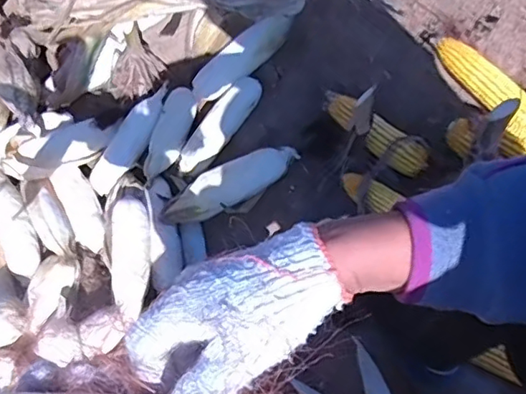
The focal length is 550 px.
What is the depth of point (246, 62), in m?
0.872
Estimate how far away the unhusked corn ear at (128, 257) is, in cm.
79.3
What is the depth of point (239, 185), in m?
0.816
